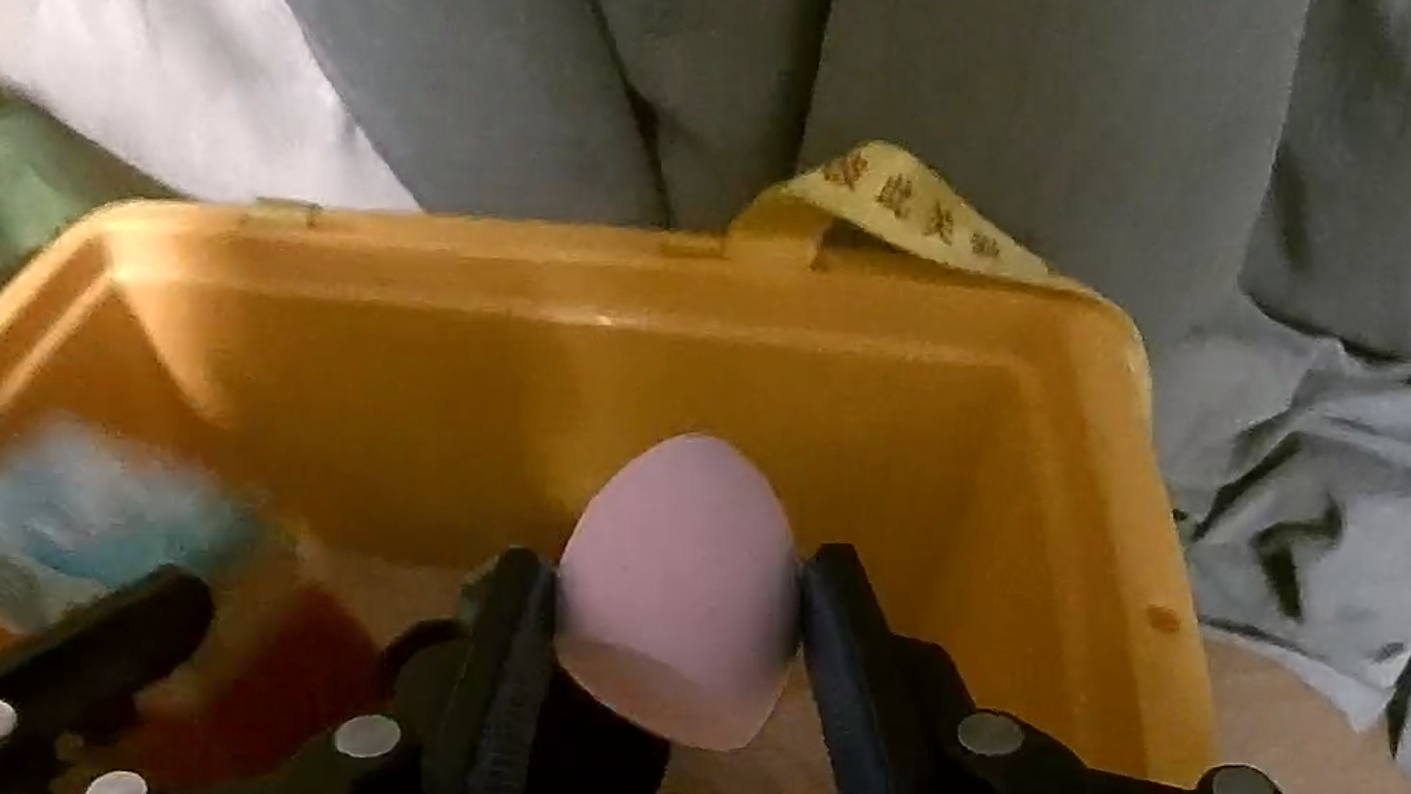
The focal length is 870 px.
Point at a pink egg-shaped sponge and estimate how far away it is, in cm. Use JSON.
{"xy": [678, 597], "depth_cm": 10.9}
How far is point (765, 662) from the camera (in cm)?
11.0
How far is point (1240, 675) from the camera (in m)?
0.26
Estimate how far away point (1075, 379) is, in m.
0.17
